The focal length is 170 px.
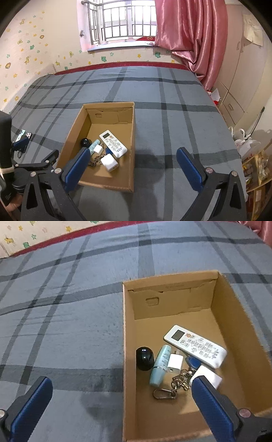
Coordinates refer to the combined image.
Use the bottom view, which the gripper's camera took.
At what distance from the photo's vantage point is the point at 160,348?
0.362 metres

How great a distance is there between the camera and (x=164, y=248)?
2.061 ft

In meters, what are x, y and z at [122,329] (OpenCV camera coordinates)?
(-0.033, -0.006, 0.413)

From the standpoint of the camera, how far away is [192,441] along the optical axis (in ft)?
0.761

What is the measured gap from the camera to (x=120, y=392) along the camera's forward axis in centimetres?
31.2

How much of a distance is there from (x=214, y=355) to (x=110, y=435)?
9.59 inches

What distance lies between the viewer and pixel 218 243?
0.617 metres

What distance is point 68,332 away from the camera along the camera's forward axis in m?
0.433

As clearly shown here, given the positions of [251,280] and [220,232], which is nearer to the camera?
[251,280]

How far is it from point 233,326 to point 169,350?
141 mm

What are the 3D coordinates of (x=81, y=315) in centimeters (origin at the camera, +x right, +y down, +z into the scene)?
(-15.7, -4.7, 46.9)

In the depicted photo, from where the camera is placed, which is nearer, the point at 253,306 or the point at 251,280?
the point at 253,306

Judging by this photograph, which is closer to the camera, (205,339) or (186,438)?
(186,438)

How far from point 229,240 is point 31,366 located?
3.037 feet

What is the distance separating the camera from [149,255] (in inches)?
23.86

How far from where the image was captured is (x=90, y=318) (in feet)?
1.490

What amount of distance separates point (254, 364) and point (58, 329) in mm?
477
